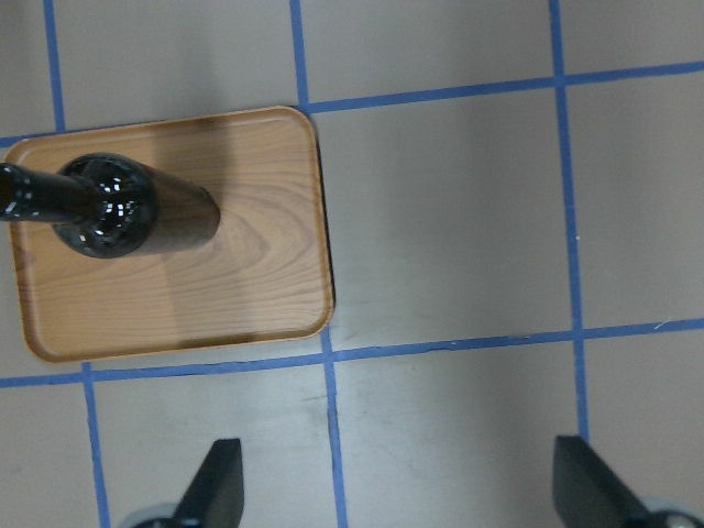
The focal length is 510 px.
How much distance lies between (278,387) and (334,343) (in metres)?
0.071

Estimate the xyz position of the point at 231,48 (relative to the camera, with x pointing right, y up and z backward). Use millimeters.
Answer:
(-121, 206, -490)

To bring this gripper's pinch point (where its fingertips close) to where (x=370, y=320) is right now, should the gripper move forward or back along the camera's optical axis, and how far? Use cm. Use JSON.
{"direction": "forward", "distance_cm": 33.7}

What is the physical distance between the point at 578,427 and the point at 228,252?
0.381 meters

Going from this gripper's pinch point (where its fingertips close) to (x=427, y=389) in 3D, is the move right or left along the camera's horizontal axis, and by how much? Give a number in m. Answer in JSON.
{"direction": "right", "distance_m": 0.057}

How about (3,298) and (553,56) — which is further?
(3,298)

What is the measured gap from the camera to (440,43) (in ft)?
1.579

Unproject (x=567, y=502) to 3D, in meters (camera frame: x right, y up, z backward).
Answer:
(0.057, -0.065, -0.138)

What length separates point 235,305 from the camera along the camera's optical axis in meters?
0.500

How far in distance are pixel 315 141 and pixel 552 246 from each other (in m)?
0.248

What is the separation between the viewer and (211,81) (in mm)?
492

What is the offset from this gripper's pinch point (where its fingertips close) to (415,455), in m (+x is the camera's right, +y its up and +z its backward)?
(0.046, -0.132, -0.342)

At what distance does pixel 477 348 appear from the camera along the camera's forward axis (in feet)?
1.623

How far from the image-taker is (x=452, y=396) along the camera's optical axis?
49.8 cm

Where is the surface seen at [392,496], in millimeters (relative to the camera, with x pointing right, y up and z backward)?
(35, -232, -506)

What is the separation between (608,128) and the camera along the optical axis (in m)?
0.479

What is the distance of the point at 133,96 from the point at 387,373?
0.368 metres

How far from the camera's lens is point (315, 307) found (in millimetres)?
495

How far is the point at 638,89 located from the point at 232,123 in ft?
1.265

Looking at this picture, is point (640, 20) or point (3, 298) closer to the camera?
point (640, 20)

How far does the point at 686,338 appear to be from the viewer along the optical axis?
0.487 m

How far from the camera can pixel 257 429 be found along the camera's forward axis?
50.7 cm

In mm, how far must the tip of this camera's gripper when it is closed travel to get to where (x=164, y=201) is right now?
273

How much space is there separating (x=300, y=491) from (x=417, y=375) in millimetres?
165
